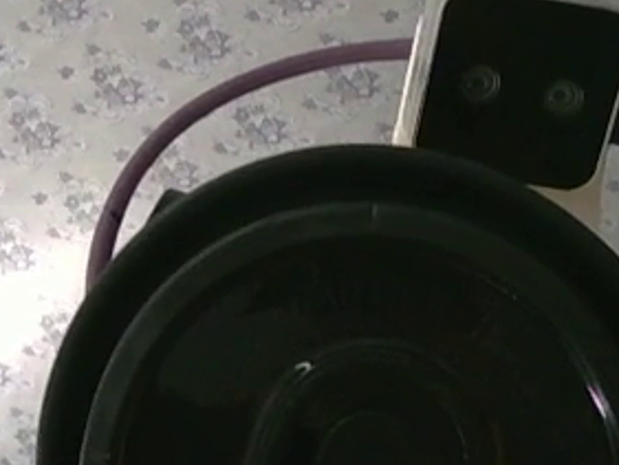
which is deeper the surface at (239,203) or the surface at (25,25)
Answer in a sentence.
Of the surface at (239,203) and the surface at (25,25), the one with the larger depth is the surface at (25,25).
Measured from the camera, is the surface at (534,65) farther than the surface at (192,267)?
yes
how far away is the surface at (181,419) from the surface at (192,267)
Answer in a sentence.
As the crow flies, the surface at (192,267) to the surface at (181,419) is 2 cm.
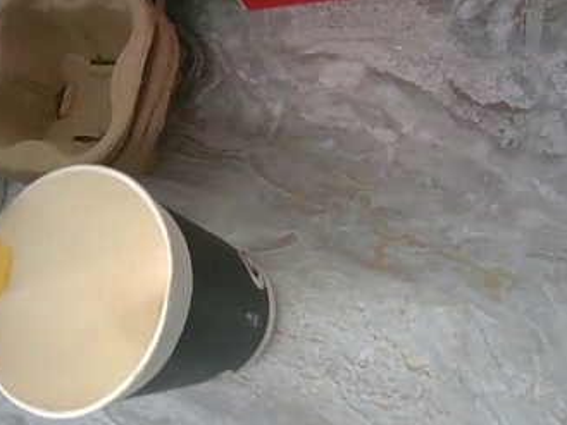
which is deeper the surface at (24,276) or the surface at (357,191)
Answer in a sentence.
Of the surface at (24,276) and the surface at (357,191), the one with the larger depth is the surface at (357,191).
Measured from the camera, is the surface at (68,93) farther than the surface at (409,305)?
yes
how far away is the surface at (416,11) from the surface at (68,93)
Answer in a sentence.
As the crow flies, the surface at (68,93) to the surface at (416,11) is 19 cm.
